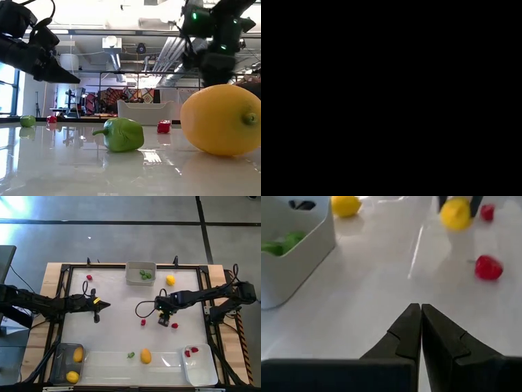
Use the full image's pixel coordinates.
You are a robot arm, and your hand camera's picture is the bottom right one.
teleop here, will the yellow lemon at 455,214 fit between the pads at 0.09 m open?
Yes

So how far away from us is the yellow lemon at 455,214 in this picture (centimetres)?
Approximately 29.6 cm

